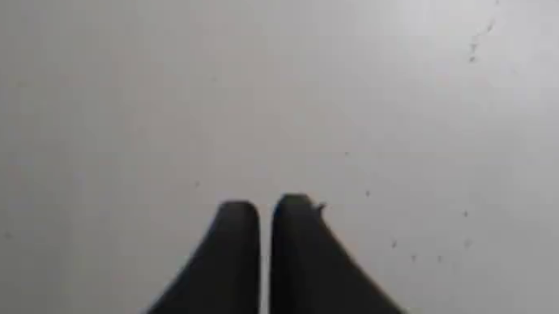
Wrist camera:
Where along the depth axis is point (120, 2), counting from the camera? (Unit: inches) 10.9 in, roughly.
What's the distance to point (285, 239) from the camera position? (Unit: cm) Roughly 10.3 cm.
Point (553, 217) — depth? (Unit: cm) 26.5 cm or so.
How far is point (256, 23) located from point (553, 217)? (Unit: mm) That's roughly 126 mm.
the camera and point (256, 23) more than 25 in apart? nope
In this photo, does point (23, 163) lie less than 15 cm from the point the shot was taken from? nope
